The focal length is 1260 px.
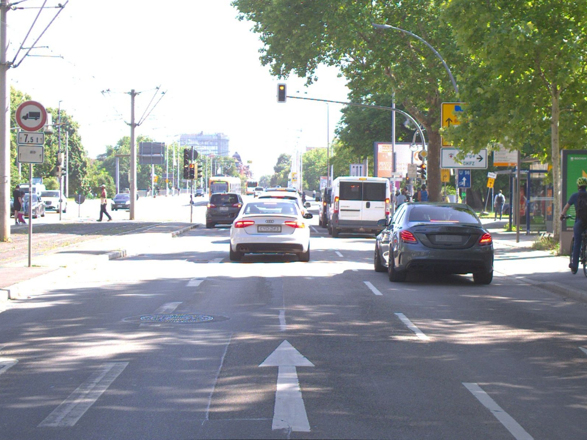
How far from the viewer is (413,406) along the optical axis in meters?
9.04

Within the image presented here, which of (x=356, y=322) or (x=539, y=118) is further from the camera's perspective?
(x=539, y=118)

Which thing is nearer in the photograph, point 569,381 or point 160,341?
point 569,381

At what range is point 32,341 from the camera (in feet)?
42.8

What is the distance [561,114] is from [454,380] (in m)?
25.2

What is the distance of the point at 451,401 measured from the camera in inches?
367

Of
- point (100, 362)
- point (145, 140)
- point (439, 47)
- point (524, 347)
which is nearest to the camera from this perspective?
point (100, 362)

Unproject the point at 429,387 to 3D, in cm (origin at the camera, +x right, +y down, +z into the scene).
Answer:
(107, 132, 993)

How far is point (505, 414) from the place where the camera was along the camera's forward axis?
8.77 metres

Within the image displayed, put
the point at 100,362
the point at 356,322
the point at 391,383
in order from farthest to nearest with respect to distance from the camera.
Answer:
the point at 356,322 → the point at 100,362 → the point at 391,383

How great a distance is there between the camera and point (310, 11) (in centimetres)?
5229

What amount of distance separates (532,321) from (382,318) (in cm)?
186

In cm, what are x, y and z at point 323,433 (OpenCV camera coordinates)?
(19, 135, 796)

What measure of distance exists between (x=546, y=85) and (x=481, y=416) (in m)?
24.4

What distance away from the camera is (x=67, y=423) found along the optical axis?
828 cm

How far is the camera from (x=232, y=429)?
26.5 feet

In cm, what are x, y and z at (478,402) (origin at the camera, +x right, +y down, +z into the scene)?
(136, 133, 927)

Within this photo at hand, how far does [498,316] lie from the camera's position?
627 inches

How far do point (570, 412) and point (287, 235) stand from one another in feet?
59.8

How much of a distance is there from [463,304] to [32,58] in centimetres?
2323

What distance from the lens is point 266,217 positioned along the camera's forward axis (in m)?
27.3

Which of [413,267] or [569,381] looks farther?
[413,267]

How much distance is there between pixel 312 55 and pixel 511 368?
43.8 metres
